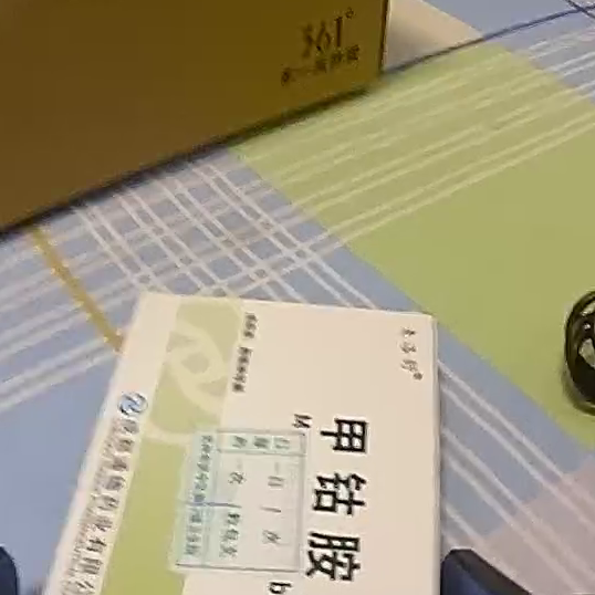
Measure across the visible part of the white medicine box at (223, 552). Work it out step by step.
True span ≈ 6.7 cm
Opposite edges: (58, 546), (438, 560)
Span in pixels = √((438 - 58)² + (560 - 546)²) = 380 px
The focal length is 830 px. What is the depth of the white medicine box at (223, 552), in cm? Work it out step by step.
Distance = focal length × true span / span in pixels = 830 × 6.7 / 380 = 14.6 cm
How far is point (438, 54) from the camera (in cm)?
33.1
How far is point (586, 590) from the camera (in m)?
0.166
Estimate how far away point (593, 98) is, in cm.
30.8
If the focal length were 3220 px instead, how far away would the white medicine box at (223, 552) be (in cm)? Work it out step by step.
Distance = focal length × true span / span in pixels = 3220 × 6.7 / 380 = 56.8 cm
